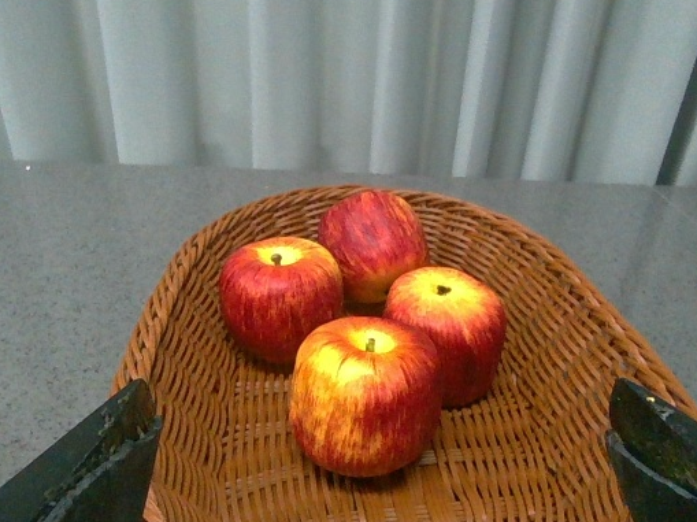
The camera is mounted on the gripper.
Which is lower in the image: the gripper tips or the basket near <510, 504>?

the basket near <510, 504>

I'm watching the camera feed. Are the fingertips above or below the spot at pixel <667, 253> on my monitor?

below

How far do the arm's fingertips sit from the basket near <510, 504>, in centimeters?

18.0 cm

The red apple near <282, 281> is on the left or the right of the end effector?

left

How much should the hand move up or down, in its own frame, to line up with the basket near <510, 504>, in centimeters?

14.2 cm down

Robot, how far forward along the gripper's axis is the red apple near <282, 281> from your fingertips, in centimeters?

17.3 cm

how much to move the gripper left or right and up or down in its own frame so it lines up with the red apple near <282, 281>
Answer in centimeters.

3.0 cm to the left, 8.1 cm down

